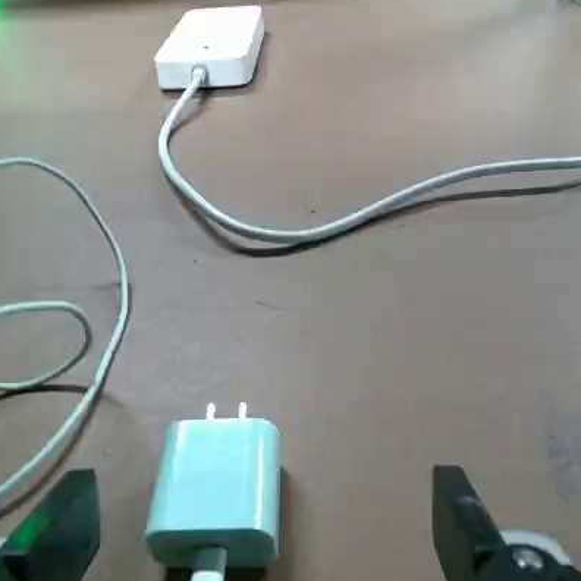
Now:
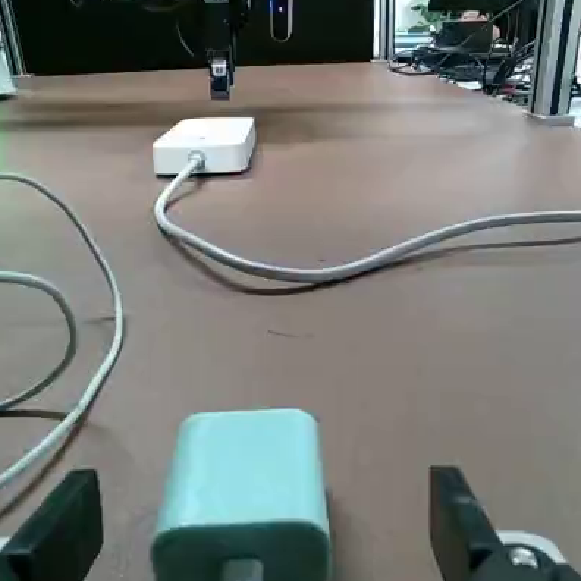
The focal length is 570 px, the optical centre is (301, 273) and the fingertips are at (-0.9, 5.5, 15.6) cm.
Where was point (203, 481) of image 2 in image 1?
[181, 491]
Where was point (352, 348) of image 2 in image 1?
[330, 322]
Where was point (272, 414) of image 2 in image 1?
[241, 424]
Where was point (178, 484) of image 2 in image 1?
[162, 490]
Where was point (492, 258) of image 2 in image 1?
[478, 210]
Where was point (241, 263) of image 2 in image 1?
[234, 225]
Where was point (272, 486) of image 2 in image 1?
[233, 497]
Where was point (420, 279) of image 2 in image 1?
[404, 235]
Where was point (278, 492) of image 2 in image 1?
[237, 502]
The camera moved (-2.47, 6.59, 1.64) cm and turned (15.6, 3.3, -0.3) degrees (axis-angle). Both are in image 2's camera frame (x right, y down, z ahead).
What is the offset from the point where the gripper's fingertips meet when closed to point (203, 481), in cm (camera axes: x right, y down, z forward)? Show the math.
In image 1: (181, 491)
Lens distortion: small
With the camera's turn undone = (181, 491) rotated by (-15.6, -3.3, 0.3) degrees = (121, 700)
Shift in y = 700 − 481 = 219 px
Pixels from centre = 700 − 273 = 427 px
Depth = (focal length × move down − pixels from centre × move ahead) ÷ shift = (570 × 6.59 − 427 × 1.64) ÷ 219 = (3756.3 − 700.28) ÷ 219 = 3056.02 ÷ 219 = 14.0 cm
Right of the camera = (x − centre x) × depth ÷ focal length = (203 − 301) × 14.0 ÷ 570 = -2.4 cm
Down from the camera = (y − centre y) × depth ÷ focal length = (481 − 273) × 14.0 ÷ 570 = 5.1 cm
From the fingertips = (right, down, depth) − fingertips = (-2.4, 5.1, 14.0) − (-0.9, 5.5, 15.6) = (-1.5, -0.4, -1.6) cm
Between the fingers? yes
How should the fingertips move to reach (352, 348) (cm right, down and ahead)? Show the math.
In image 1: (330, 322)
Lens distortion: small
With the camera's turn undone = (330, 322) rotated by (-15.6, -3.3, 0.3) degrees = (297, 486)
Shift in y = 486 − 348 = 138 px
Pixels from centre = 486 − 273 = 213 px
Depth = (focal length × move down − pixels from centre × move ahead) ÷ shift = (570 × 6.59 − 213 × 1.64) ÷ 138 = (3756.3 − 349.32) ÷ 138 = 3406.98 ÷ 138 = 24.7 cm
Right of the camera = (x − centre x) × depth ÷ focal length = (352 − 301) × 24.7 ÷ 570 = 2.2 cm
Down from the camera = (y − centre y) × depth ÷ focal length = (348 − 273) × 24.7 ÷ 570 = 3.2 cm
From the fingertips = (right, down, depth) − fingertips = (2.2, 3.2, 24.7) − (-0.9, 5.5, 15.6) = (3.1, -2.3, 9.1) cm
Between the fingers? no
